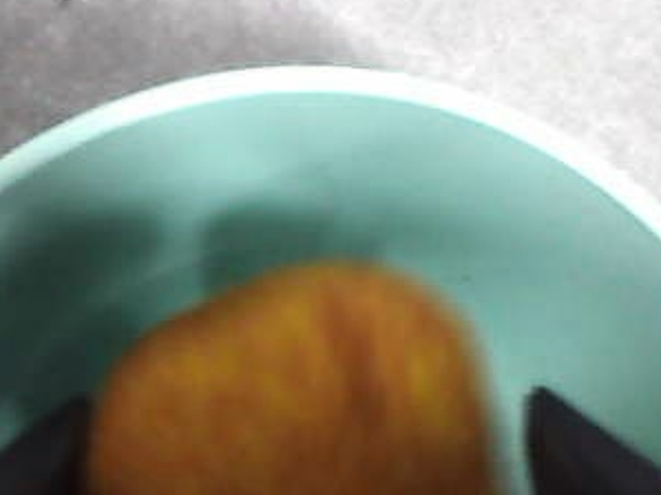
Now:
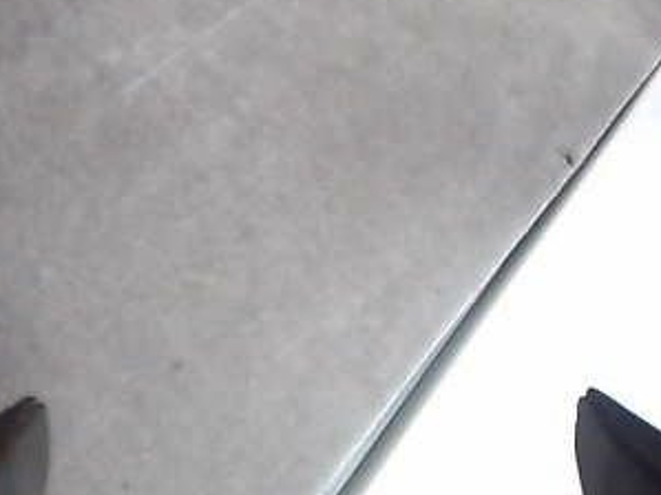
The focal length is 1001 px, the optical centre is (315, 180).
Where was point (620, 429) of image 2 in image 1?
on the gripper
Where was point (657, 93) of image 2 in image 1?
out of view
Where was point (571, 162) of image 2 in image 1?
out of view
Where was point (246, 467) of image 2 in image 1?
out of view
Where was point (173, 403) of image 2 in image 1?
out of view
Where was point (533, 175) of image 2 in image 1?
out of view
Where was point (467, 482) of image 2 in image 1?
out of view
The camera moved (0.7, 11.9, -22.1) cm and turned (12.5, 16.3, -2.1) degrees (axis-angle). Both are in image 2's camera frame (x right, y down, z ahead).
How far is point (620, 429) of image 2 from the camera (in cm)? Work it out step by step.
In image 1: it moves with the camera, so can't triangulate
Estimated depth ≈ 10.8 cm
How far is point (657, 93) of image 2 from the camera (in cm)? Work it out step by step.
In image 1: out of view, so can't triangulate
Estimated depth ≈ 48.7 cm
